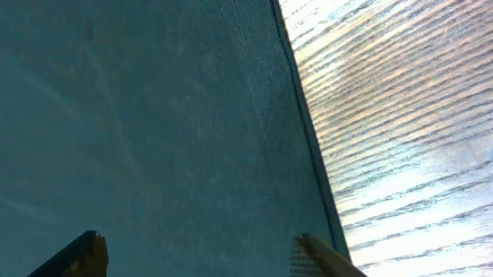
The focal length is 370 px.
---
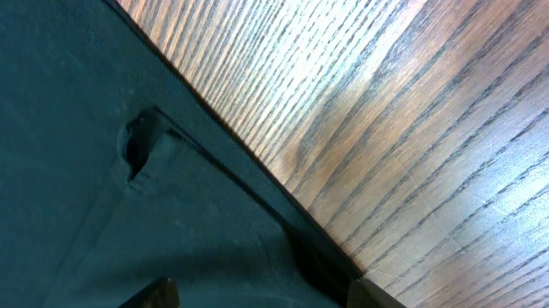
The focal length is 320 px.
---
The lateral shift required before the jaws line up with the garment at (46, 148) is 142 mm left.
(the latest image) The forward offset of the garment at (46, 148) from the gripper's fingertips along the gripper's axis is 126 mm.
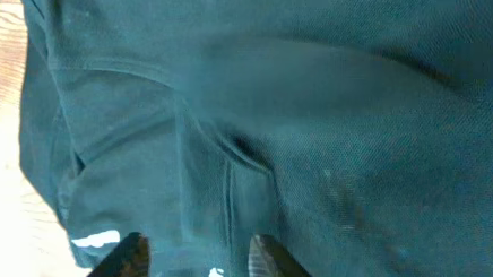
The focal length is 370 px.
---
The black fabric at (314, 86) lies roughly 97 mm from the fingertips.
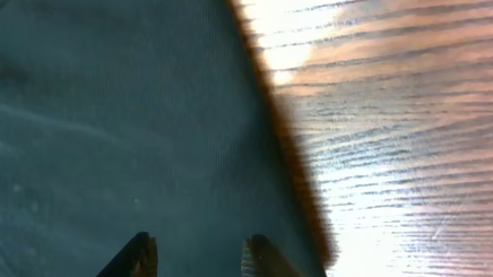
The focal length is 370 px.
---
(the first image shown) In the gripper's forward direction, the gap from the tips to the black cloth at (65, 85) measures 140 mm.
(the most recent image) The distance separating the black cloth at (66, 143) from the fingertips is 138 mm.
